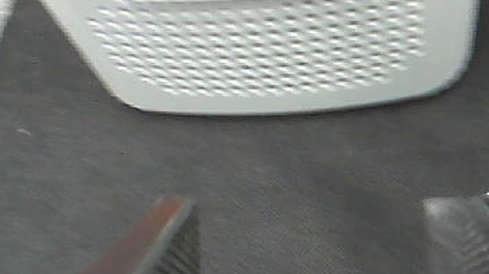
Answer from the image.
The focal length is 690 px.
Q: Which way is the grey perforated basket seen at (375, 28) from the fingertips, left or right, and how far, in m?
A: 0.026 to the right
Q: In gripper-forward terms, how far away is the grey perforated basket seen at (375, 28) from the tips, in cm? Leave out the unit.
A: 23.0
